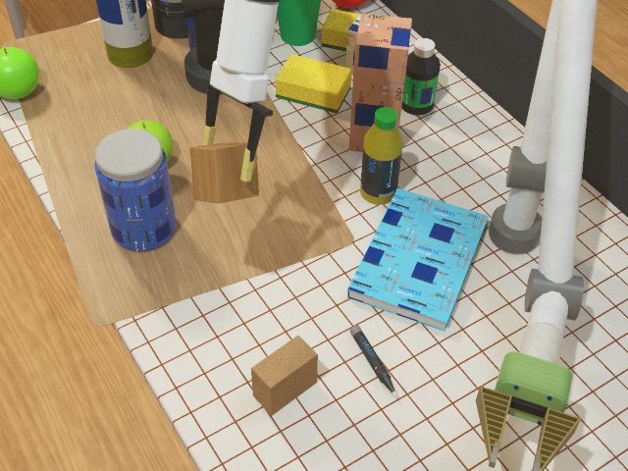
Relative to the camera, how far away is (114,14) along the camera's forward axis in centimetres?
134.7

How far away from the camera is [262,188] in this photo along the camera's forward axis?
125.6 cm

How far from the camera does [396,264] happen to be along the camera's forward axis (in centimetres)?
114.8

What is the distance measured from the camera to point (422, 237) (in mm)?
1178

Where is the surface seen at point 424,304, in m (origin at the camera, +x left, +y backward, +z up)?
(-0.139, -1.106, -0.087)

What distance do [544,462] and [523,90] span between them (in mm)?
651

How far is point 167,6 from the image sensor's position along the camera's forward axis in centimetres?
142.9

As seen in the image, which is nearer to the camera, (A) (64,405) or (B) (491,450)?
(B) (491,450)

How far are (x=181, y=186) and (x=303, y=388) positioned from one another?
378 millimetres

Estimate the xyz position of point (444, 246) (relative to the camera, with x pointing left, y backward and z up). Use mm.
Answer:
(-173, -1168, -15)

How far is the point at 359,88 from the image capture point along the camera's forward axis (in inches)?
47.90

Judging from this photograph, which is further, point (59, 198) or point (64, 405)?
point (64, 405)

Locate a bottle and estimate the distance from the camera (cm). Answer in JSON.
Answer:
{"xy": [421, 78], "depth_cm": 130.9}

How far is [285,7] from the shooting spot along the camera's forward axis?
55.42 inches

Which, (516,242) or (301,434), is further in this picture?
(516,242)

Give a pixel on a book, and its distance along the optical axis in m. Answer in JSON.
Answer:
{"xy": [418, 259], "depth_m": 1.153}

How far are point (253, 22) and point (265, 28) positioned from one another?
15 millimetres

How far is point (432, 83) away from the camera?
1.322 meters

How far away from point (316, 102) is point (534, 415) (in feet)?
2.095
